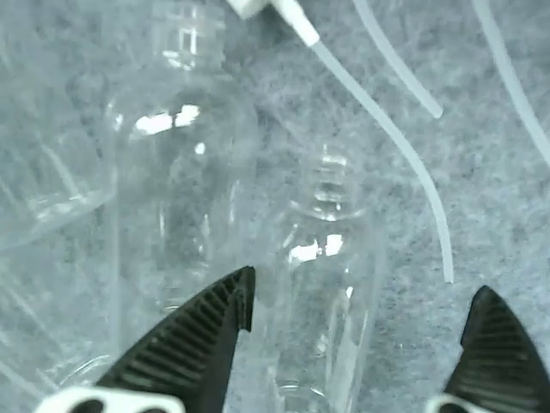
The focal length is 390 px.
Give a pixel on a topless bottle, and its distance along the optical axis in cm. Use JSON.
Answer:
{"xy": [322, 275], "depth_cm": 14.8}

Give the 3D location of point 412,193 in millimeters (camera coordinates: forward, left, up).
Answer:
(134, -44, 5)

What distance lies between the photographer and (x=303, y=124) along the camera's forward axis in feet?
0.42

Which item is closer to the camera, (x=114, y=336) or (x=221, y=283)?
(x=221, y=283)

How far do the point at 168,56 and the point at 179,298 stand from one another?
90 mm

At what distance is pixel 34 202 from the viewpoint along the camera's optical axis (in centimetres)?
14.0

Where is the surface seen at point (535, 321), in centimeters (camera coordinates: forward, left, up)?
(15.3, -9.9, -4.5)

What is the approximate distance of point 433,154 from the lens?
0.422ft

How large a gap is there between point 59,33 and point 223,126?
5.6 centimetres

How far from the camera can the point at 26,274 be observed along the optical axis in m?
0.15

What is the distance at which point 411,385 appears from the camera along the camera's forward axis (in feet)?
0.55

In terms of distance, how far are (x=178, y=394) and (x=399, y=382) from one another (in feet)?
0.39

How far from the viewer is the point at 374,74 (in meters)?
0.12

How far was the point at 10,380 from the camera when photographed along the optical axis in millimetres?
175

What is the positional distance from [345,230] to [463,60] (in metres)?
0.07

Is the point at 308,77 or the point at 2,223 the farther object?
the point at 2,223

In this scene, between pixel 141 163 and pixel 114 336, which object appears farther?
pixel 114 336

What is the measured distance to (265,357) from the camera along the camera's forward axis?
0.539 ft
